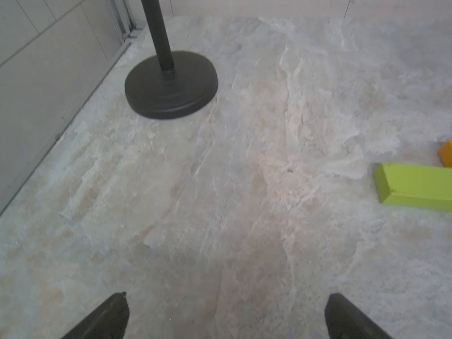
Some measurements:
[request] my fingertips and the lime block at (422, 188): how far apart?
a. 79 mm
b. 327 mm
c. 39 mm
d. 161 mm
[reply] d
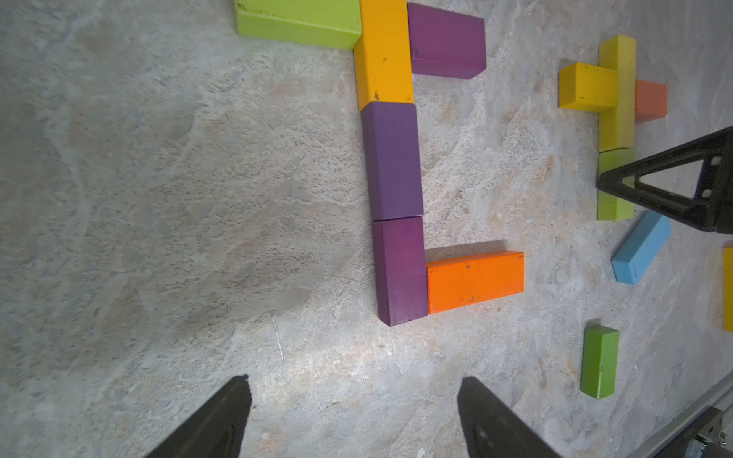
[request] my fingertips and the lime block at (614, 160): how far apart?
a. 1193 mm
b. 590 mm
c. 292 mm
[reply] c
